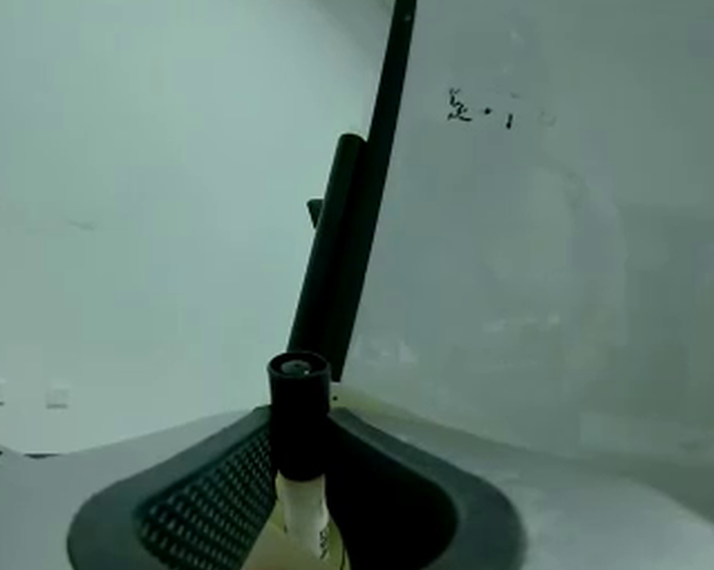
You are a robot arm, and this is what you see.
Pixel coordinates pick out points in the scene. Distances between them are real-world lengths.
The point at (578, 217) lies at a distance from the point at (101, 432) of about 151.2 cm.
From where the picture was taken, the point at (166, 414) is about 125.9 cm away.
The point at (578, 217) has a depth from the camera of 17.1 cm.
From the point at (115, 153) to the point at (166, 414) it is 109.1 cm.
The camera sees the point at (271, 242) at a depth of 162.2 cm.
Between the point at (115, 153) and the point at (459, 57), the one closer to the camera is the point at (459, 57).
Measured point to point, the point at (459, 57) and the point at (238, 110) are 146.1 cm apart.
